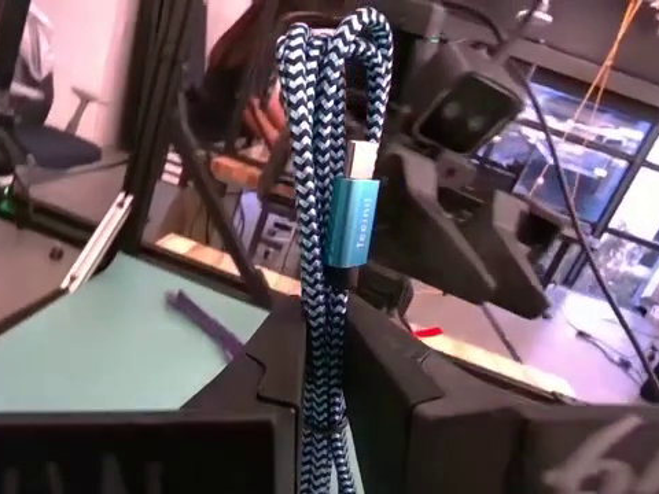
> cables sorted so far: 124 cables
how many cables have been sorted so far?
124 cables have been sorted so far.
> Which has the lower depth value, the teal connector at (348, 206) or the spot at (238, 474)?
the spot at (238, 474)
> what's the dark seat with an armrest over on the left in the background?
an office chair
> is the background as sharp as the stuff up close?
no, the background looks softer and blurrier than the cord up close.
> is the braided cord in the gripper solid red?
no, it's patterned in dark blue and white.
